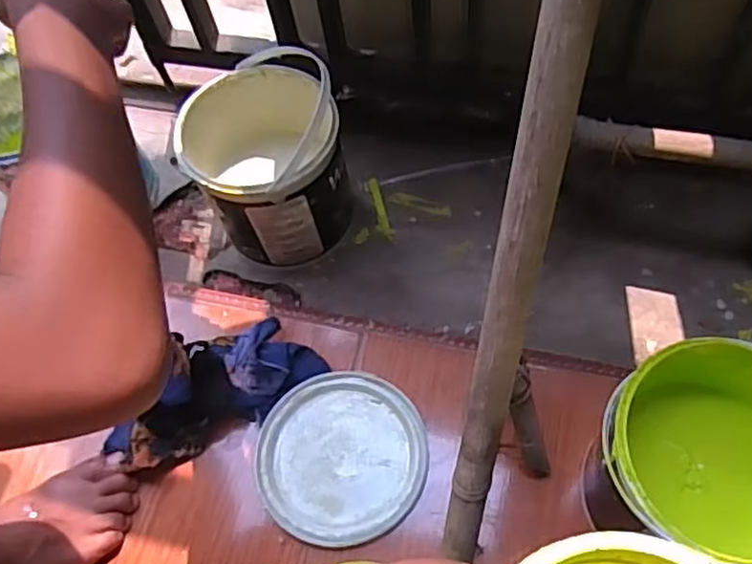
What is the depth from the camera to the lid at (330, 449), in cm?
70.9
